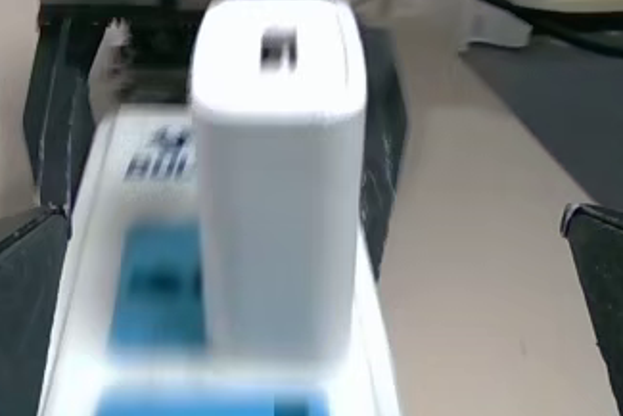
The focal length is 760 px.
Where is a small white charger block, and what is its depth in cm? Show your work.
Pixel: (276, 173)
Edge pixels: (196, 177), (361, 177)
Apparent span = 361 - 196 = 165 px
Physical span ≈ 2.5 cm
Depth = focal length · physical span / apparent span = 760 · 2.5 / 165 = 11.5 cm
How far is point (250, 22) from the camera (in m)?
0.13
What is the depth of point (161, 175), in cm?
16.7
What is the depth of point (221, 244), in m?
0.12
